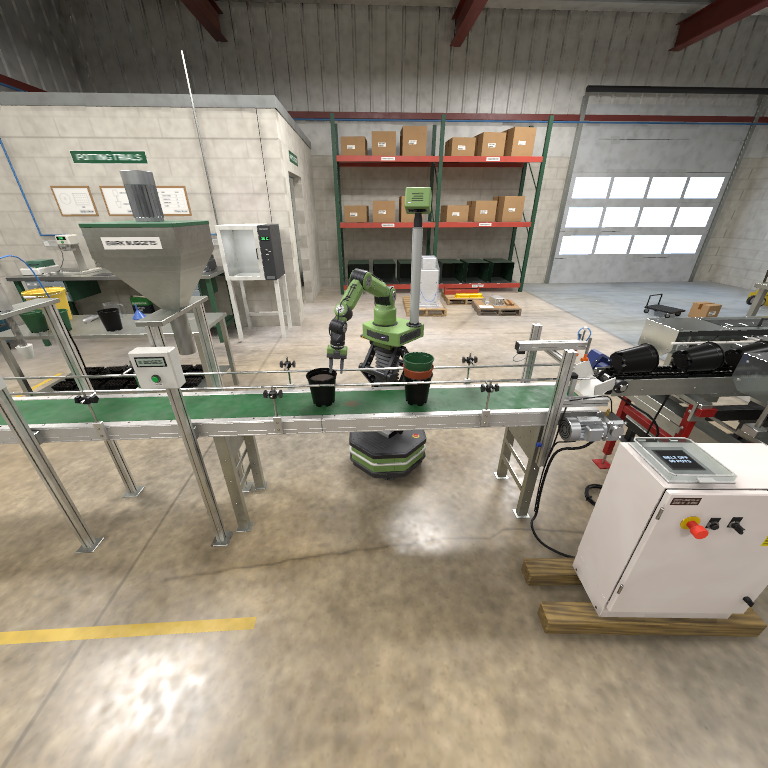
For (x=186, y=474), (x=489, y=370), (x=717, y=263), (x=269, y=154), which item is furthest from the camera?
(x=717, y=263)

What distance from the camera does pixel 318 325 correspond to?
17.401 ft

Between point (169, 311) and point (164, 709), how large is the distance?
1.498 meters

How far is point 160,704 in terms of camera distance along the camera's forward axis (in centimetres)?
123.9

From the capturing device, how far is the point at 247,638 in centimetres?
143.0

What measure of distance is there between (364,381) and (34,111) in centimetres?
502.5

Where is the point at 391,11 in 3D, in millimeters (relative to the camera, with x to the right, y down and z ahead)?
(132, -6580, 5958)

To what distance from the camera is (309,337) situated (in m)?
4.805

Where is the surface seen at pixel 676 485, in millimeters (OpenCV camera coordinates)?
(945, 328, 1089)

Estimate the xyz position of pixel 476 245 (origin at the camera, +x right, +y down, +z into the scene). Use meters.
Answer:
(2.145, -3.212, 7.821)

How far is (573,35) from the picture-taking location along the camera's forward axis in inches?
245.58

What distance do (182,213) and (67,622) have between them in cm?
466.6

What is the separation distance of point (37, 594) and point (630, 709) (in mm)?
2568

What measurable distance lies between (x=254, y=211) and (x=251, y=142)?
770 mm

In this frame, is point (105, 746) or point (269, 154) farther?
point (269, 154)

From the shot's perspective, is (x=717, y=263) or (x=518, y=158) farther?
(x=717, y=263)

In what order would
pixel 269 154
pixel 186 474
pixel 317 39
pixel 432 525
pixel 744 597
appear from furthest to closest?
1. pixel 317 39
2. pixel 269 154
3. pixel 186 474
4. pixel 432 525
5. pixel 744 597

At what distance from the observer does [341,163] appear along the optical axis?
6.850 m

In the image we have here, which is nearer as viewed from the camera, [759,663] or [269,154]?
[759,663]

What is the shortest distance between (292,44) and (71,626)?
28.012 ft

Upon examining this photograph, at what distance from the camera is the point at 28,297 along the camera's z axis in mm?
2734

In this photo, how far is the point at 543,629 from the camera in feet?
4.757

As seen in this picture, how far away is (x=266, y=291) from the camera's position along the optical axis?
198.02 inches
